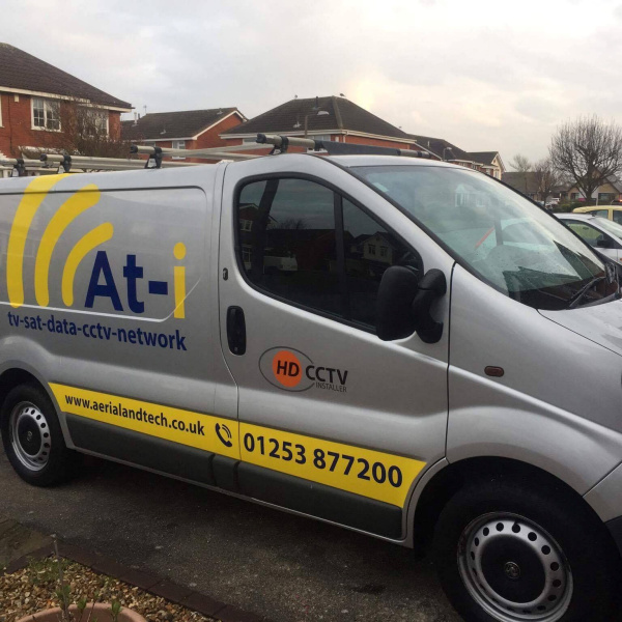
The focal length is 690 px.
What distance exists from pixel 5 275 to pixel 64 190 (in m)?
0.83

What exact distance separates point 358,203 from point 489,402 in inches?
41.7

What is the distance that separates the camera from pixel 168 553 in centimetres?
387

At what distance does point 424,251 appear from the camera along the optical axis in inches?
117

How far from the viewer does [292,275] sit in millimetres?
3383

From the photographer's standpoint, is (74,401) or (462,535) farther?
(74,401)

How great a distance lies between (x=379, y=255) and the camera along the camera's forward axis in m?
3.11

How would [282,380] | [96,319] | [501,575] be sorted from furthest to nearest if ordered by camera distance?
1. [96,319]
2. [282,380]
3. [501,575]

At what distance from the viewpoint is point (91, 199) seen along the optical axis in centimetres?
423

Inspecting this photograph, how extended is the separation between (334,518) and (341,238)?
133 centimetres

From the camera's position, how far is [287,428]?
3412mm

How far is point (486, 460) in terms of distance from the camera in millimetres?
2912

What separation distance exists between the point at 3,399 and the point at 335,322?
9.89ft

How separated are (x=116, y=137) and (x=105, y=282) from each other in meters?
27.3

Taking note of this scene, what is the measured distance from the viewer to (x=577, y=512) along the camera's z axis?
2691 mm

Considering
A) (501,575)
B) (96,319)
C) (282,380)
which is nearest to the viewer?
(501,575)

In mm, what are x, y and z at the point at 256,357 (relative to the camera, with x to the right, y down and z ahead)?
(-275, 233, 3502)

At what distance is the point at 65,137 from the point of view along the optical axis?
2688cm

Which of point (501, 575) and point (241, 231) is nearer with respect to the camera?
point (501, 575)

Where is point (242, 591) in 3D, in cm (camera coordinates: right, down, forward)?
(-34, 140, 346)

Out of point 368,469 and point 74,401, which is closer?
point 368,469

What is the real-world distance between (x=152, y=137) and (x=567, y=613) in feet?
184

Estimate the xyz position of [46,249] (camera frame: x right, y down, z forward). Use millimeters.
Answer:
(-1700, -396, 4441)
